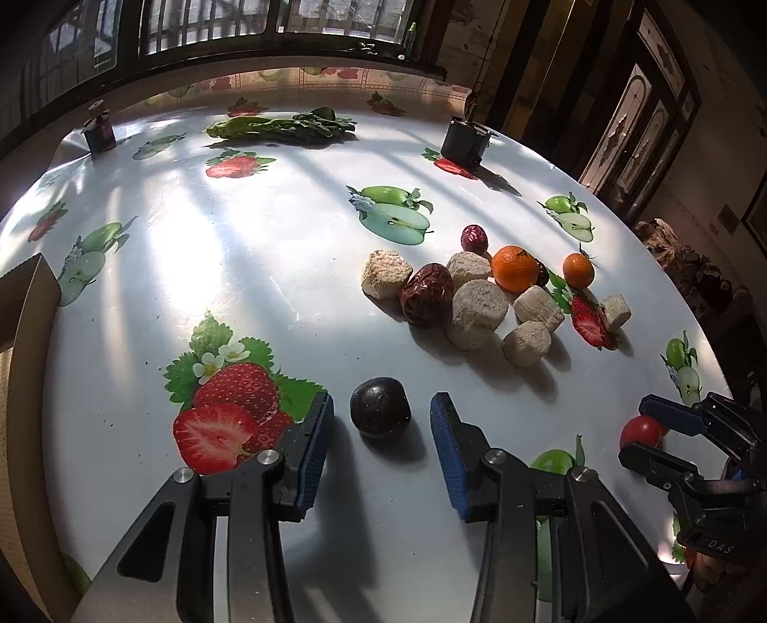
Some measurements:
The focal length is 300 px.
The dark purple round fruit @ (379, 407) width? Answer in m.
Around 0.023 meters across.
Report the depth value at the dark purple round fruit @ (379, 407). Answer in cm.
Around 11.2 centimeters.
